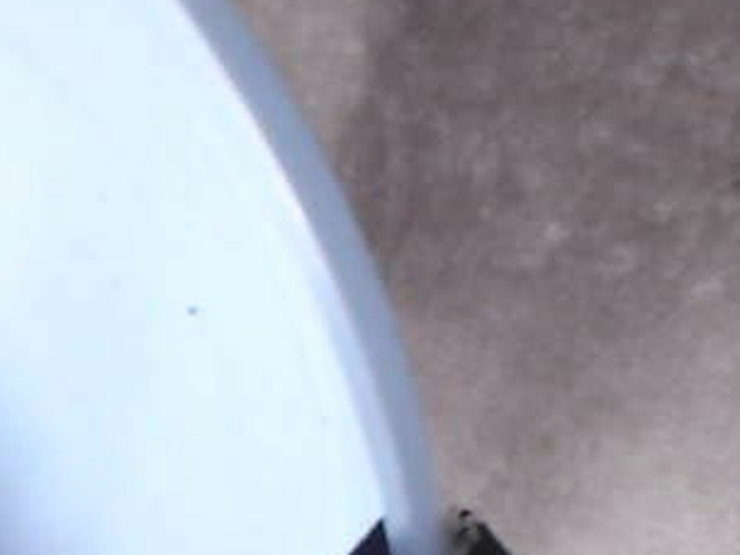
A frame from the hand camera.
**Question:** What's the straight distance from point (527,539) over to point (617,130)? In cm, please. Round it.
**Answer:** Approx. 13 cm.

**Question:** i need the depth for point (205,59)
In cm, please. Round it.
**Answer:** Approx. 10 cm.

**Question:** What's the depth to point (648,410)? In cm, please. Round it.
**Answer:** Approx. 33 cm.

**Question:** How far is point (412,405) from me, looking through this camera? In cm, please. Round it.
**Answer:** Approx. 11 cm.

